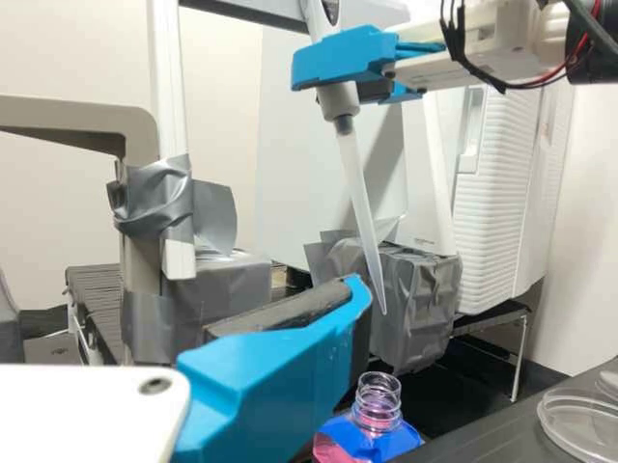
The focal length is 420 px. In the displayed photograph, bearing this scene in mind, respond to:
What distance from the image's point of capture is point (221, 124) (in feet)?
3.482

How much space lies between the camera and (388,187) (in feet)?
1.724

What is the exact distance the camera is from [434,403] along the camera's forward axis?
669mm

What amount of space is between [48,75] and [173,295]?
776mm

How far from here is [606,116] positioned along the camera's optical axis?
648 mm

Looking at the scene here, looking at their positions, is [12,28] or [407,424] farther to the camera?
[12,28]

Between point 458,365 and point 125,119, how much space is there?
0.679 metres

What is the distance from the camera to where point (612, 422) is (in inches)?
14.14

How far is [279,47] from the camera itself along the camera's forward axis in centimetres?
64.4

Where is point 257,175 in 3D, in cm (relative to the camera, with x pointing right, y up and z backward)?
(-8.6, 9.5, -70.2)

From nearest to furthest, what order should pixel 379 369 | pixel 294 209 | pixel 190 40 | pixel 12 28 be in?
pixel 379 369 → pixel 294 209 → pixel 12 28 → pixel 190 40

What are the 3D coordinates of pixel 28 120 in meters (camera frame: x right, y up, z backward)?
(-0.175, 0.070, -0.265)

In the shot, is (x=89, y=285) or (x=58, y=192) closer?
(x=89, y=285)

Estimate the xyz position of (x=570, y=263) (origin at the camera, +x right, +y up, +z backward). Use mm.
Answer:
(429, -53, -701)

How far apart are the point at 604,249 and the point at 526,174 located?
9.85 inches

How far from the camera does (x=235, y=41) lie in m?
1.051

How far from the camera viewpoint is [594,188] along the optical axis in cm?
66.9

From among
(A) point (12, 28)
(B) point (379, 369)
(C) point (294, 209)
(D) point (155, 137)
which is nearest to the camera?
(D) point (155, 137)

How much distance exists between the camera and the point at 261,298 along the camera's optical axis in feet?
1.188

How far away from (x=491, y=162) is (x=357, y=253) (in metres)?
0.177

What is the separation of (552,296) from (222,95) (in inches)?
33.05

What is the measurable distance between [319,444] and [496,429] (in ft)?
0.473

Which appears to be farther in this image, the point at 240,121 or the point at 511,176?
the point at 240,121
